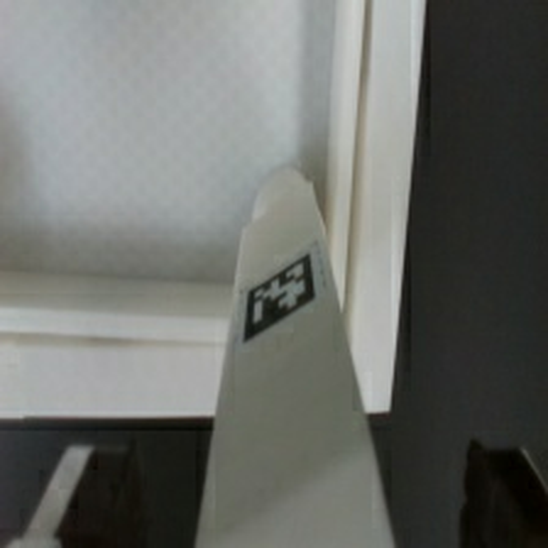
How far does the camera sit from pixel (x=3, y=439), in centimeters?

21.7

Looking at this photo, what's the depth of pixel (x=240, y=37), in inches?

7.1

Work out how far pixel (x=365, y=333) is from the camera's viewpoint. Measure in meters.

0.186

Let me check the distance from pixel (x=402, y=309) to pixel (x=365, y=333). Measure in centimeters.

4.0

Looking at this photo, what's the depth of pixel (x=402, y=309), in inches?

8.5

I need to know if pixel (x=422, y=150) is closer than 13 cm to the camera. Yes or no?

No

